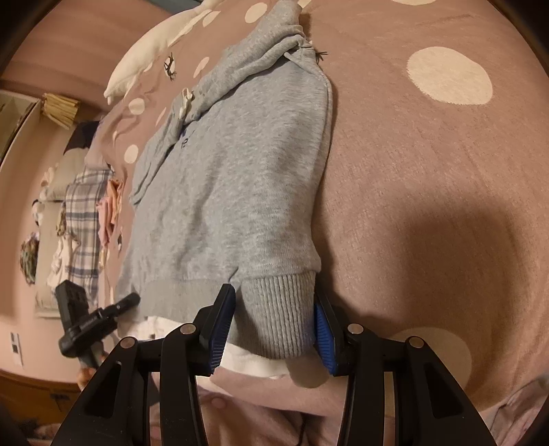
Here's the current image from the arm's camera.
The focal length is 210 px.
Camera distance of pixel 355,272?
About 10.3 cm from the camera.

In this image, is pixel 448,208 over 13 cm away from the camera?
No.

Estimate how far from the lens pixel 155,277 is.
Pixel 155,277 sits about 22.3 cm away.

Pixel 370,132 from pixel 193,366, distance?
14.8 cm or so.

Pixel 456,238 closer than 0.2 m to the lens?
Yes.

